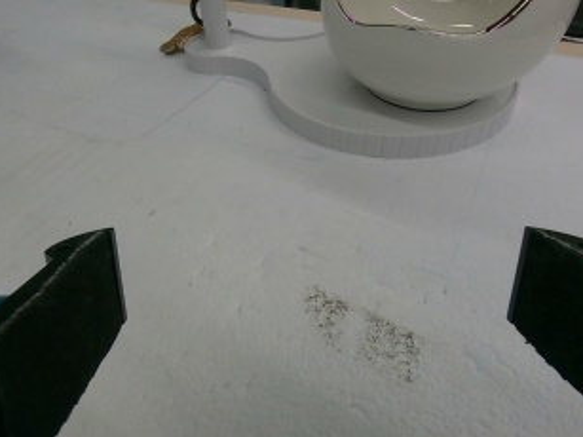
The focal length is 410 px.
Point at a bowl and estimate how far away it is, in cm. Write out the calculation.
Pixel: (435, 52)
Edges: (335, 55), (547, 55)
Size in pixels = 547 − 335 = 212 px
Physical size ≈ 11.1 cm
Depth = focal length × physical size ÷ size in pixels = 410 × 11.1 ÷ 212 = 21.5 cm
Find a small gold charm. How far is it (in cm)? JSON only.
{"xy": [171, 46], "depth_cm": 36.8}
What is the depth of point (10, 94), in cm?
33.8
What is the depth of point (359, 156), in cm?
24.4
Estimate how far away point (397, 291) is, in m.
0.177
